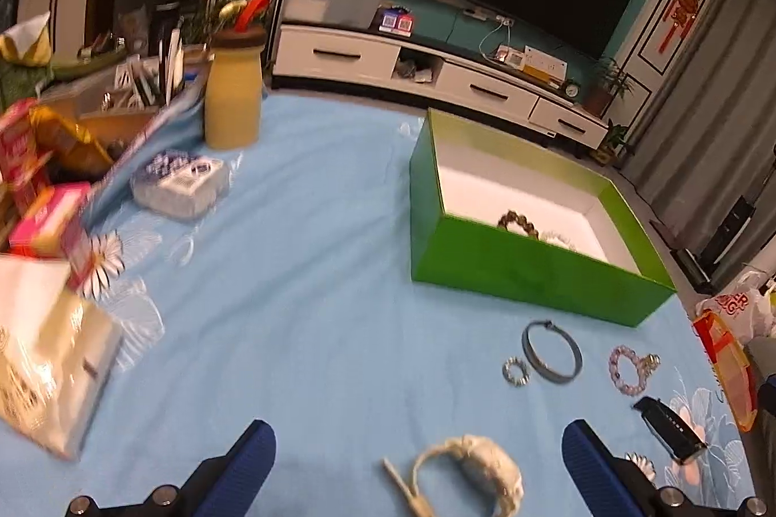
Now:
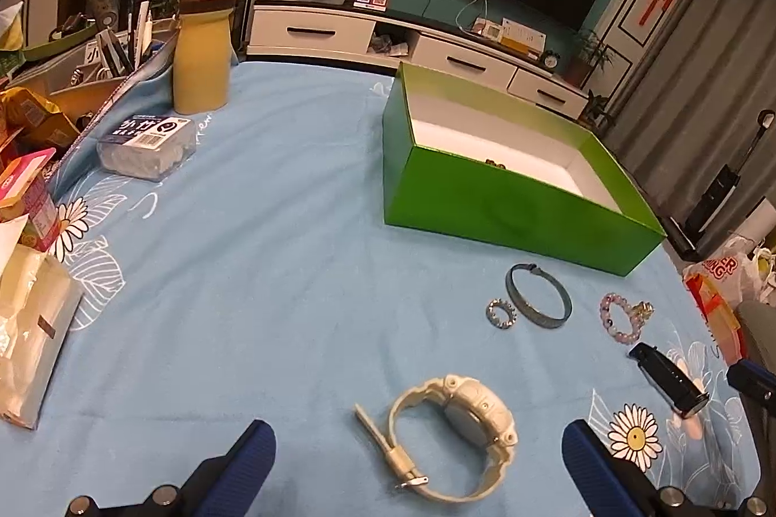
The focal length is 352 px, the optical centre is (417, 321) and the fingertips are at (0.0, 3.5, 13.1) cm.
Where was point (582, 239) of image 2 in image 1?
[597, 295]
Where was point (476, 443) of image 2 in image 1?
[488, 492]
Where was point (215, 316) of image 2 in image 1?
[254, 369]
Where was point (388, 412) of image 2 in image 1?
[411, 465]
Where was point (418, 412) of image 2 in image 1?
[438, 464]
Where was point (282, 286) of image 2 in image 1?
[316, 342]
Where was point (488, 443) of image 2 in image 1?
[498, 495]
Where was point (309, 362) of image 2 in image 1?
[342, 416]
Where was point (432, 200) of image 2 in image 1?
[458, 261]
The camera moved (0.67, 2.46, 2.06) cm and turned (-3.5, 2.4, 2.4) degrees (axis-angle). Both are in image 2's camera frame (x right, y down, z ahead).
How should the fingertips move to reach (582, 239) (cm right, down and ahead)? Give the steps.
In image 1: (597, 295)
Lens distortion: too large to triangulate
Depth ≈ 28.8 cm
Right of the camera ≈ 15.0 cm
Down from the camera ≈ -7.4 cm
Offset = (right, down, depth) − fingertips = (15.0, -7.4, 28.8) − (0.0, 3.5, 13.1) = (15.0, -10.9, 15.7) cm
Would the fingertips close on that exact spot? no
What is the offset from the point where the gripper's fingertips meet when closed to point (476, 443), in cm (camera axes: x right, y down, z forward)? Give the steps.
In image 1: (488, 492)
Lens distortion: too large to triangulate
Depth ≈ 17.5 cm
Right of the camera ≈ 3.1 cm
Down from the camera ≈ 6.4 cm
Offset = (right, down, depth) − fingertips = (3.1, 6.4, 17.5) − (0.0, 3.5, 13.1) = (3.1, 2.9, 4.4) cm
Would the fingertips close on that exact spot? no
